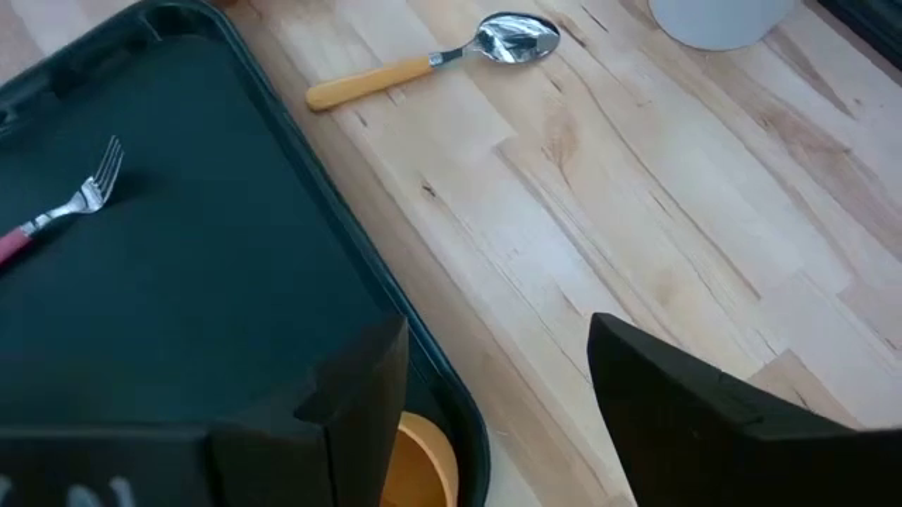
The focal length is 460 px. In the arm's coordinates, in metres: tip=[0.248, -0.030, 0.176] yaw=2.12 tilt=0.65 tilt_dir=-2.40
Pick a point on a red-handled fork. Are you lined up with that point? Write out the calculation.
Red-handled fork: pixel (89, 199)
Going straight down, the gripper lands at: (513, 365)
Gap right in the image ~ -0.307 m
Gap up in the image ~ 0.120 m
Image right, in the arm's axes = (cos(yaw), sin(yaw)) = (cos(2.12), sin(2.12)) = (-0.522, 0.853)
Image up, in the arm's axes = (-sin(yaw), cos(yaw)) = (-0.853, -0.522)
Move = gap right * image right + gap up * image up = -0.307 * (-0.522, 0.853) + 0.120 * (-0.853, -0.522) = (0.058, -0.325) m
New position = tip + move = (0.248, -0.030) + (0.058, -0.325) = (0.306, -0.355) m
Length of the move = sqrt(0.058**2 + (-0.325)**2) = 0.330 m
Lined up (within 0.02 m)? 0.330 >= 0.02, so no
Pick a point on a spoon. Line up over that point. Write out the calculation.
Spoon: pixel (517, 37)
Going straight down, the gripper lands at: (513, 365)
Gap right in the image ~ 0.011 m
Gap up in the image ~ 0.233 m
Image right, in the arm's axes = (cos(yaw), sin(yaw)) = (cos(2.12), sin(2.12)) = (-0.522, 0.853)
Image up, in the arm's axes = (-sin(yaw), cos(yaw)) = (-0.853, -0.522)
Move = gap right * image right + gap up * image up = 0.011 * (-0.522, 0.853) + 0.233 * (-0.853, -0.522) = (-0.204, -0.112) m
New position = tip + move = (0.248, -0.030) + (-0.204, -0.112) = (0.044, -0.142) m
Length of the move = sqrt((-0.204)**2 + (-0.112)**2) = 0.233 m
Already lined up (within 0.02 m)? 0.233 >= 0.02, so no
